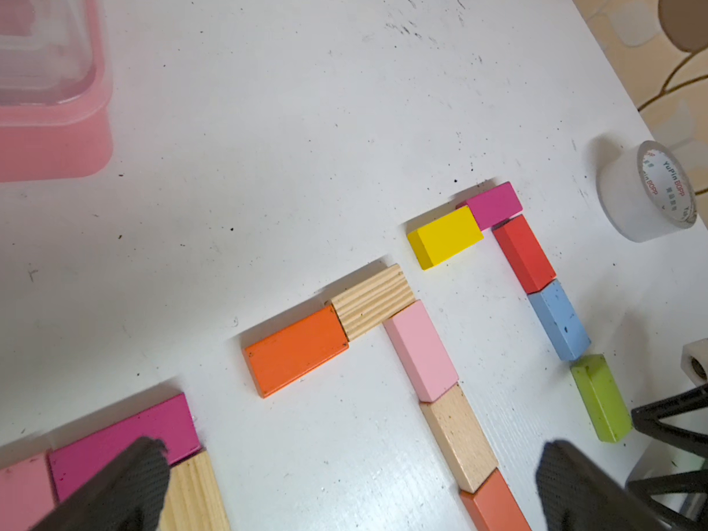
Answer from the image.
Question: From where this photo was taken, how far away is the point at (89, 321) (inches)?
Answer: 8.4 in.

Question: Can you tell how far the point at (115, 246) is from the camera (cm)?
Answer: It's about 22.5 cm away.

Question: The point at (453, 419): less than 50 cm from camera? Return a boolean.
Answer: true

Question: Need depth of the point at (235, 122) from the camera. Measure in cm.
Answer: The point at (235, 122) sits about 27.3 cm away.

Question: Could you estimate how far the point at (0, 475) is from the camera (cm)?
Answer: Roughly 17.5 cm from the viewpoint.

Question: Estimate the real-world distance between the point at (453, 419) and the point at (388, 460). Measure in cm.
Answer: Around 5.1 cm, point to point.

